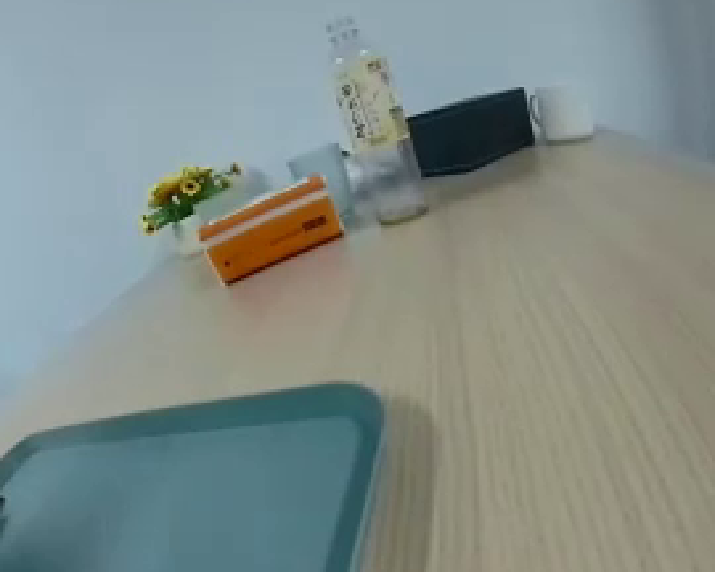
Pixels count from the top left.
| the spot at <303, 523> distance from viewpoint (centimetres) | 12.9 |
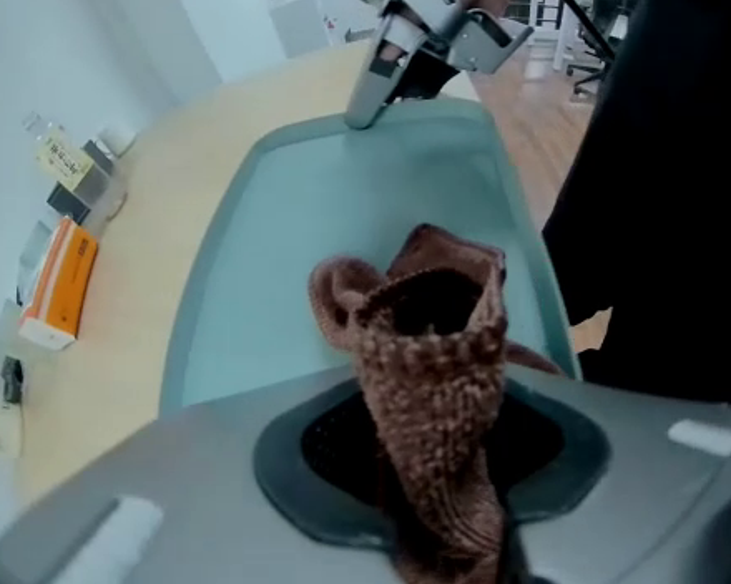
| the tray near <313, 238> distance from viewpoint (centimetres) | 18.1 |
